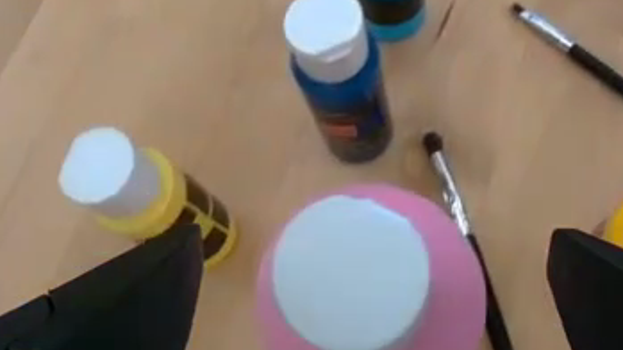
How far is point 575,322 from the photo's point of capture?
0.317 feet

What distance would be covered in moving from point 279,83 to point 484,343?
15.9 centimetres

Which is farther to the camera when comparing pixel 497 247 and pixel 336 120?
pixel 497 247

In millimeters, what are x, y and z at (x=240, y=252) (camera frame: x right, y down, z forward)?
(-33, 36, 275)

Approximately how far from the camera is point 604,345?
0.291 feet

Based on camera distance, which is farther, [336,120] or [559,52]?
[559,52]

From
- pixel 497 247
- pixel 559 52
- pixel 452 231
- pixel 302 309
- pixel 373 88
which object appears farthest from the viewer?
pixel 559 52

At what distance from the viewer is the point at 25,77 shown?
1.097ft

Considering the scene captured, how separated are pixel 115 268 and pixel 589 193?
22.7 centimetres

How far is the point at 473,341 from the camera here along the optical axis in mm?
117

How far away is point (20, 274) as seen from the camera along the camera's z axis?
294 millimetres

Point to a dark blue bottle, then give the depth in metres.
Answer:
[336, 74], 0.200 metres

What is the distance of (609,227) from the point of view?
0.602 feet

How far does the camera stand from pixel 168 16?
0.33 meters

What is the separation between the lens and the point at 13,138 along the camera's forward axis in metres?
0.32

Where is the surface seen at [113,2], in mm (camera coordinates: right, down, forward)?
(-118, -102, 340)

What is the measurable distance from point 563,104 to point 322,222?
0.21 metres

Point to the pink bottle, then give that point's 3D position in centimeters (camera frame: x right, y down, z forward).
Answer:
(366, 297), at (0.9, 2.0, 9.7)
